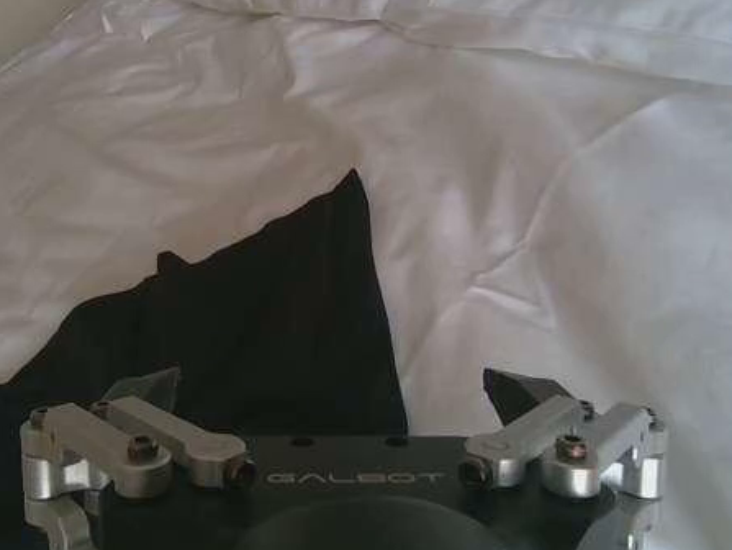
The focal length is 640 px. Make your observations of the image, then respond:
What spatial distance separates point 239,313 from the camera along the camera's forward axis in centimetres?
37.8

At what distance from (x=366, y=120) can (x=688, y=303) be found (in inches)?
9.65

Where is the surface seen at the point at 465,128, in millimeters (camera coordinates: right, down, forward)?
(58, -86, 377)

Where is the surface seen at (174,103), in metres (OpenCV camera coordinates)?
(-0.211, -0.189, 0.682)

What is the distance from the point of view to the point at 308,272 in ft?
1.190

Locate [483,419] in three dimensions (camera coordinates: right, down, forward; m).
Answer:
(0.048, 0.059, 0.274)

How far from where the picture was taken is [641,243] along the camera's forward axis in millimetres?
280

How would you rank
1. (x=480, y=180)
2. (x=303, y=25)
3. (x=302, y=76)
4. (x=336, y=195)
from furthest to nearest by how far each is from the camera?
(x=303, y=25)
(x=302, y=76)
(x=336, y=195)
(x=480, y=180)

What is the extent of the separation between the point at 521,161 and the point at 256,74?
350 millimetres

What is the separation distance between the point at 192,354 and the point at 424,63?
0.850 ft

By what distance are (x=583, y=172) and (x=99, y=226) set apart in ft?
1.411

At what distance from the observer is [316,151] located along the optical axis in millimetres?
442

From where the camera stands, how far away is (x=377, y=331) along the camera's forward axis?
320 millimetres

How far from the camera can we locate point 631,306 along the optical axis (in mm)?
268

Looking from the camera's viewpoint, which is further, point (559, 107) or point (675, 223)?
point (559, 107)

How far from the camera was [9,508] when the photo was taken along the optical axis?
1.307 feet

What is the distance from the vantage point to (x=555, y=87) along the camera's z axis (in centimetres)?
36.6

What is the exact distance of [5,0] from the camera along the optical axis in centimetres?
288.0

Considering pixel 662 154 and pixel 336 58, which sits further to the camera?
pixel 336 58

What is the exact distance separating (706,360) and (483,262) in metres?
0.105

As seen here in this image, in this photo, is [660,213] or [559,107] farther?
[559,107]

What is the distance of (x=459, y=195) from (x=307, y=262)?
0.093 meters

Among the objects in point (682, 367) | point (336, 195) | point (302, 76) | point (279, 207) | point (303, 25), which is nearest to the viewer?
point (682, 367)
